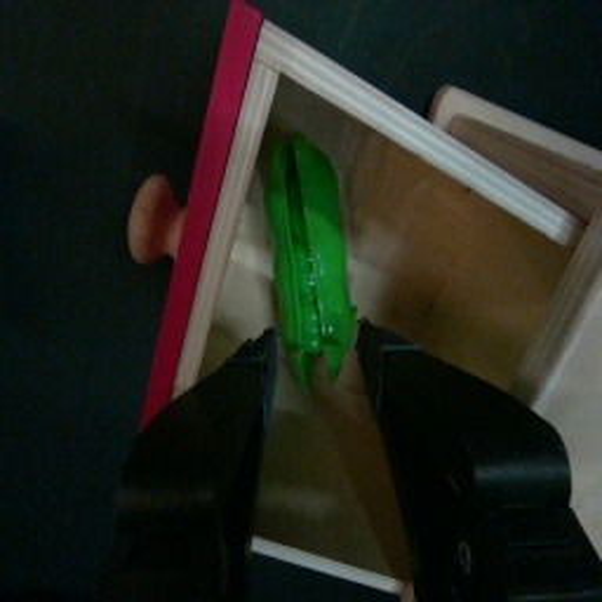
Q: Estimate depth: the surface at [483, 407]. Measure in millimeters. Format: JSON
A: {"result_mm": 82}
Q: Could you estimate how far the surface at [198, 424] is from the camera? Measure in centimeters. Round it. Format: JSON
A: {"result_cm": 8}
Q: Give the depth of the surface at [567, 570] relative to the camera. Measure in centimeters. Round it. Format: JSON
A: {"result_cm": 6}
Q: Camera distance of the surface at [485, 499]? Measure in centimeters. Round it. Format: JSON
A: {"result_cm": 7}
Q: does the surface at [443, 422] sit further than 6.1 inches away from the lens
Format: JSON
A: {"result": false}
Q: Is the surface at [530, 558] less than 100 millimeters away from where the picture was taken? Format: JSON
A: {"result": true}
